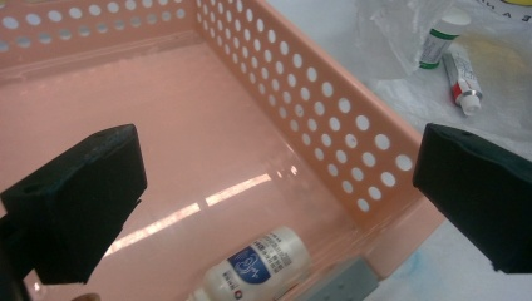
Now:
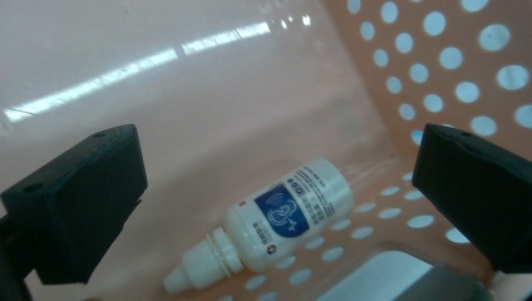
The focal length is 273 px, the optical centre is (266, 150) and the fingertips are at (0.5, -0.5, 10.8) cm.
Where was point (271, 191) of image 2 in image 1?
[240, 251]
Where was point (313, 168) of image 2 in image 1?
[275, 233]
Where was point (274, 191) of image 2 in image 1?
[242, 250]
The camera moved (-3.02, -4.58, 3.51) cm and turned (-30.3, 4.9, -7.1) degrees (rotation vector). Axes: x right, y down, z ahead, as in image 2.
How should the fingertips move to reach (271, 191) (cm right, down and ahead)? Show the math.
Same point in image 1: (240, 251)
Lens distortion: small
With the camera's turn undone = (240, 251) rotated by (30.3, -4.9, 7.1) degrees = (214, 97)
Disparity in y = 97 − 191 = -94 px
Pixels from centre = 97 − 150 = -53 px
Depth = (focal length × move down − pixels from centre × move ahead) ÷ disparity = (273 × (-4.58) − (-53) × 3.51) ÷ (-94) = (-1250.34 − (-186.03)) ÷ (-94) = -1064.31 ÷ (-94) = 11.3 cm
Right of the camera = (x − centre x) × depth ÷ focal length = (271 − 266) × 11.3 ÷ 273 = 0.2 cm
Down from the camera = (y − centre y) × depth ÷ focal length = (191 − 150) × 11.3 ÷ 273 = 1.7 cm
From the fingertips = (right, down, depth) − fingertips = (0.2, 1.7, 11.3) − (0.5, -0.5, 10.8) = (-0.3, 2.2, 0.5) cm
Would closing now pinch that exact spot? no
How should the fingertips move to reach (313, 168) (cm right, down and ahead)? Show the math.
Same point in image 1: (275, 233)
Lens distortion: small
With the camera's turn undone = (275, 233) rotated by (30.3, -4.9, 7.1) degrees = (250, 84)
Disparity in y = 84 − 168 = -84 px
Pixels from centre = 84 − 150 = -66 px
Depth = (focal length × move down − pixels from centre × move ahead) ÷ disparity = (273 × (-4.58) − (-66) × 3.51) ÷ (-84) = (-1250.34 − (-231.66)) ÷ (-84) = -1018.68 ÷ (-84) = 12.1 cm
Right of the camera = (x − centre x) × depth ÷ focal length = (313 − 266) × 12.1 ÷ 273 = 2.1 cm
Down from the camera = (y − centre y) × depth ÷ focal length = (168 − 150) × 12.1 ÷ 273 = 0.8 cm
From the fingertips = (right, down, depth) − fingertips = (2.1, 0.8, 12.1) − (0.5, -0.5, 10.8) = (1.6, 1.3, 1.3) cm
Would closing now pinch that exact spot? maybe
